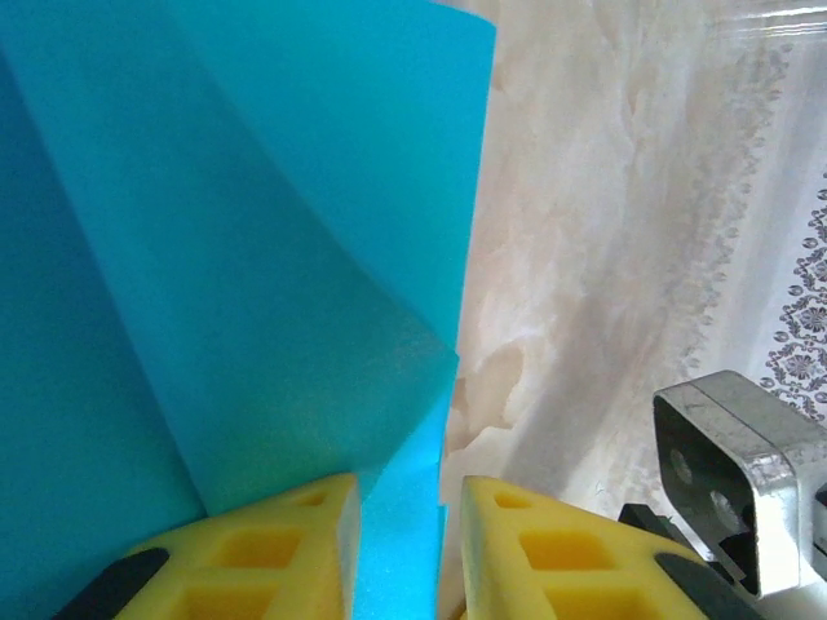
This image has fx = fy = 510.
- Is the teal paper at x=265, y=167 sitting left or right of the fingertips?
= left
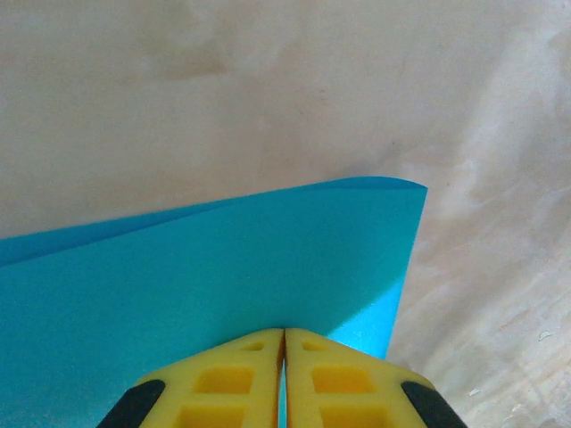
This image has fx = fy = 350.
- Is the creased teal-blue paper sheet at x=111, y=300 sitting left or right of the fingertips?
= left
